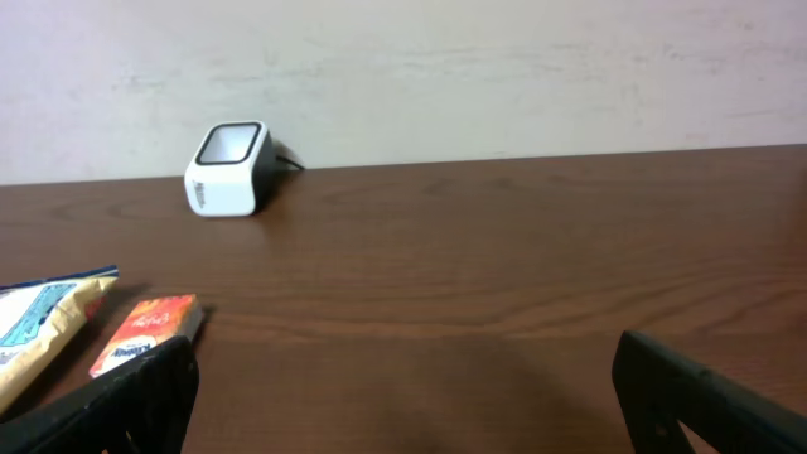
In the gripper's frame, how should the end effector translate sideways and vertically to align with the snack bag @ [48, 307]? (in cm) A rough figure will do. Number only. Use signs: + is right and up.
(-28, -12)
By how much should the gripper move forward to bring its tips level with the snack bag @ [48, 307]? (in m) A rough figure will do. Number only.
0.19
